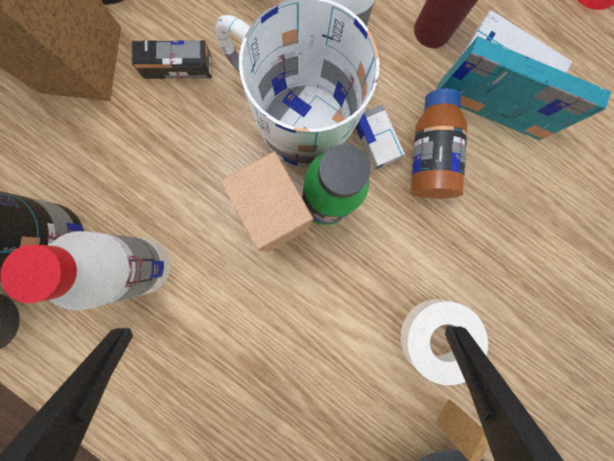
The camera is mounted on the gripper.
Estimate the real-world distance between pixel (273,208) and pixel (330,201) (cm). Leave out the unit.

3.7

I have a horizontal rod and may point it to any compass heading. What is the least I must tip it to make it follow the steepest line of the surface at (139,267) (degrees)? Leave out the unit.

90

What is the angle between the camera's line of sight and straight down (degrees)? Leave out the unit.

5

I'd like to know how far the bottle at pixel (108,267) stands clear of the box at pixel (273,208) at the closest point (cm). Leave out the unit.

8.0

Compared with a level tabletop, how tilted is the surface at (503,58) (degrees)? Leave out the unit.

0

